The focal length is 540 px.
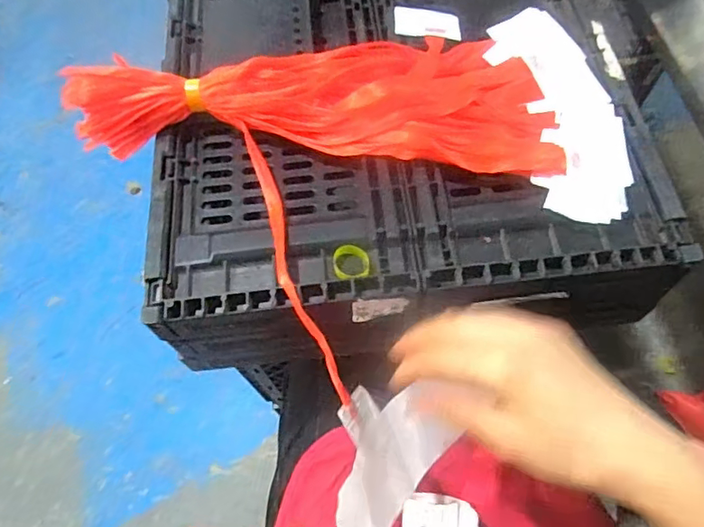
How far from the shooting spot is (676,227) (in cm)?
39.0

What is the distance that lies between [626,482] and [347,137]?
11.73 inches

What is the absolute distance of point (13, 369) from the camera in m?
1.136

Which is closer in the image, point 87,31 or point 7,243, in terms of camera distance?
point 7,243

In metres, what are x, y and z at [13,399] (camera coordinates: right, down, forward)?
(-0.694, 0.279, 1.109)

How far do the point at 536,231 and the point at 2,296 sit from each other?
122.7 centimetres

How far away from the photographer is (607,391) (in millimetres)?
295

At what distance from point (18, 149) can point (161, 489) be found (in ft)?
3.045

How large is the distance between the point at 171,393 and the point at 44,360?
297 mm

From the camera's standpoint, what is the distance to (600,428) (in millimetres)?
277

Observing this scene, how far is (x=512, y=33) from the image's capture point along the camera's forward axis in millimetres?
475

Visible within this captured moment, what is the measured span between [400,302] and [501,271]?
2.99 inches

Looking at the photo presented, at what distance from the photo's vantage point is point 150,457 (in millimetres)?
1036

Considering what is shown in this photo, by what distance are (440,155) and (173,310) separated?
0.227m

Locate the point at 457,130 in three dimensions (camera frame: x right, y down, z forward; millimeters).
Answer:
(81, -103, 416)

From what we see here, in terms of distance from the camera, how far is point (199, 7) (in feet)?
1.763

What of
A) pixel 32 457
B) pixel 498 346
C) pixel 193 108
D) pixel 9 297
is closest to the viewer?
pixel 498 346

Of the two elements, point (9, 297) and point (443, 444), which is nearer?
point (443, 444)

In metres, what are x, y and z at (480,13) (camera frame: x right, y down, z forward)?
(0.122, -0.239, 0.515)

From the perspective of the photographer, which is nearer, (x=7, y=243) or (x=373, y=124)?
(x=373, y=124)

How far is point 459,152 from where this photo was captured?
0.412 m

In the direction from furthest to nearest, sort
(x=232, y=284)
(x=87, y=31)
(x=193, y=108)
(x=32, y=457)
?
(x=87, y=31)
(x=32, y=457)
(x=193, y=108)
(x=232, y=284)

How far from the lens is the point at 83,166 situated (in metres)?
1.276
